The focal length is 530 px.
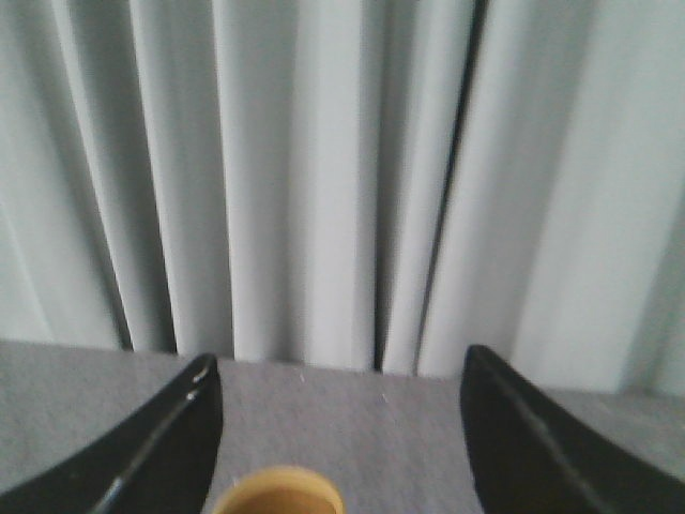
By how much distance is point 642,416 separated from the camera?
1.928 ft

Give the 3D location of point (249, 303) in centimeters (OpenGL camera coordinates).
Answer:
(-11.2, -7.5, -66.6)

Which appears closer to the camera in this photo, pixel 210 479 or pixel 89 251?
pixel 210 479

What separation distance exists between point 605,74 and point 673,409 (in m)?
0.379

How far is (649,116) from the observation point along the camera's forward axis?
0.499 m

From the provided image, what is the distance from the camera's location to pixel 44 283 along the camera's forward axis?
69.6cm

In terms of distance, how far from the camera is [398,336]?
64.8cm

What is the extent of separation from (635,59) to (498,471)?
50.8 centimetres

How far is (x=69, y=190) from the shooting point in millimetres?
644

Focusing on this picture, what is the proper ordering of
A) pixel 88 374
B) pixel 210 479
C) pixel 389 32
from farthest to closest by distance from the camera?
pixel 88 374
pixel 389 32
pixel 210 479

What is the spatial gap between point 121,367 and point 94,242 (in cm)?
16.5

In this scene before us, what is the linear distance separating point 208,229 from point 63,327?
0.256 m

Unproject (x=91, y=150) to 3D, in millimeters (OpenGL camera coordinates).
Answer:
(-278, 106, -596)

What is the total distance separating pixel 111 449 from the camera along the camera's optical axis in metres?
0.076

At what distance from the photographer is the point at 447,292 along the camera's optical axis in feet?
1.988

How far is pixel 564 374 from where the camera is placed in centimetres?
64.4

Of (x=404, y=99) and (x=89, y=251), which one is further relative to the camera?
(x=89, y=251)

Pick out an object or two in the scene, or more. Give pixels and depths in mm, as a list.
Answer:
- bamboo holder [278, 489]: 359 mm
